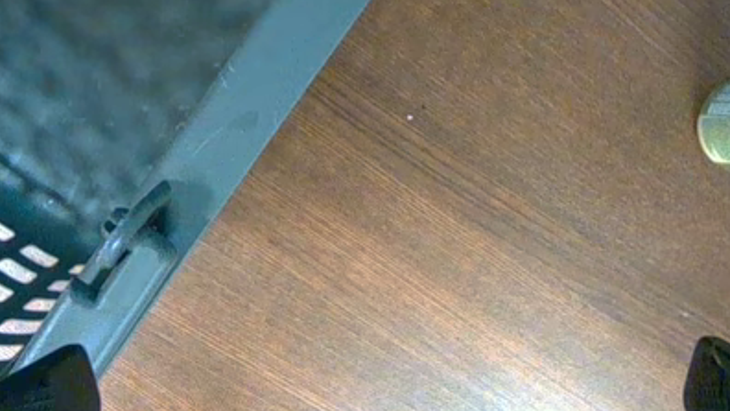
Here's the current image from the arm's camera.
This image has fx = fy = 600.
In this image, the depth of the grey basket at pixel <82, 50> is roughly 363 mm.
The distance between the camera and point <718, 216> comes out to 417 mm.
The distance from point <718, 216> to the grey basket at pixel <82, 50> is 439 mm.
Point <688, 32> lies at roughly 395 mm from the camera.
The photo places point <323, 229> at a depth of 414 mm.
